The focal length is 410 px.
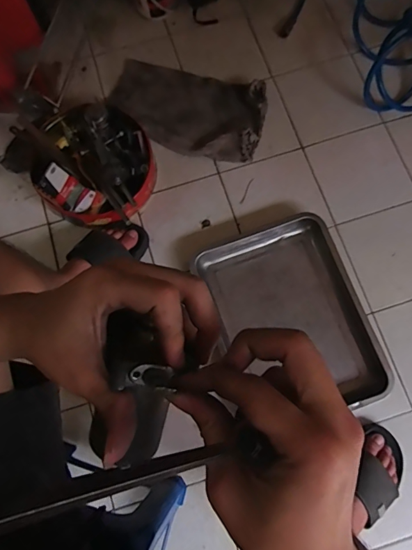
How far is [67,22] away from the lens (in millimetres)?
952

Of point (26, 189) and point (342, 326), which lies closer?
point (342, 326)

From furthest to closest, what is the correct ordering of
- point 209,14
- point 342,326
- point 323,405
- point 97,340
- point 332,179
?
point 209,14, point 332,179, point 342,326, point 97,340, point 323,405

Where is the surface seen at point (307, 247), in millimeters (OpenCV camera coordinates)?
(211, -57, 850)

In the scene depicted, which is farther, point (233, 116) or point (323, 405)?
point (233, 116)

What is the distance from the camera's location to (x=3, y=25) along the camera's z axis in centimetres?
91.8

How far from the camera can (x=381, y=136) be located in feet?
3.034

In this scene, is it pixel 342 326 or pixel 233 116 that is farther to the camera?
pixel 233 116

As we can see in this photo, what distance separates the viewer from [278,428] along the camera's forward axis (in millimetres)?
200

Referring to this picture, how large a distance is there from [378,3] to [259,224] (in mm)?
674

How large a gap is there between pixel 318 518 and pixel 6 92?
1.023 meters

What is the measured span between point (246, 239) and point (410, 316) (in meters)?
0.366

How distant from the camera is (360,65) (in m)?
0.986

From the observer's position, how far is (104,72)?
99.2 centimetres

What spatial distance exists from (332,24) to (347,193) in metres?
0.449

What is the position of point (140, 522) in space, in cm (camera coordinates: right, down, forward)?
(-9.4, 35.3, 58.6)

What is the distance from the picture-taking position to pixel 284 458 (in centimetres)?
19.7

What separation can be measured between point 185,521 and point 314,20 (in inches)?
45.02

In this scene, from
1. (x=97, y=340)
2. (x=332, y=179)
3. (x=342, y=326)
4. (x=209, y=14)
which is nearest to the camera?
(x=97, y=340)

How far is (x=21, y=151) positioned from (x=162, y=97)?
1.108 feet

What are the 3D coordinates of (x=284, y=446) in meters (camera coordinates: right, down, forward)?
(0.038, 0.082, 0.197)

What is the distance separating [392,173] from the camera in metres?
0.902

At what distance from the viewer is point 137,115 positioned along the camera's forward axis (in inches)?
36.96
